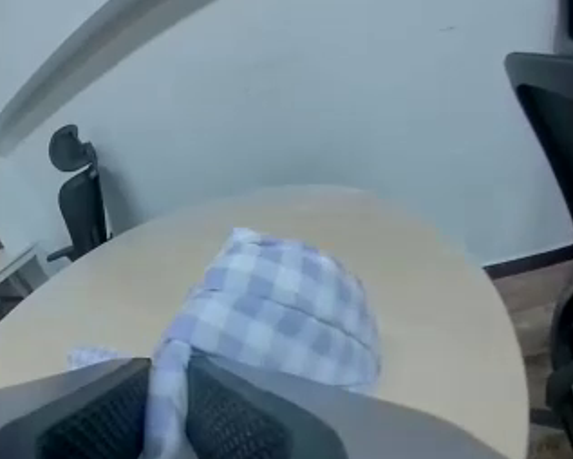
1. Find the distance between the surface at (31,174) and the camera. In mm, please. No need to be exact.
1114 millimeters
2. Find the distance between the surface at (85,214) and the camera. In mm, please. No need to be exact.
862 millimeters
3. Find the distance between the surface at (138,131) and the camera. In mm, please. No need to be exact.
980 millimeters
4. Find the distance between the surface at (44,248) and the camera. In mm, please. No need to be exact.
1181 millimeters
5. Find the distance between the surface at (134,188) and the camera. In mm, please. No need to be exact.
1118 millimeters
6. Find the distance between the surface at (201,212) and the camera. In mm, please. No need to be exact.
730 millimeters
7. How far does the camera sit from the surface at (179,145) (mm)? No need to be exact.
1004 millimeters
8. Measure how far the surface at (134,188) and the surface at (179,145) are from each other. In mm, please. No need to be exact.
336 millimeters
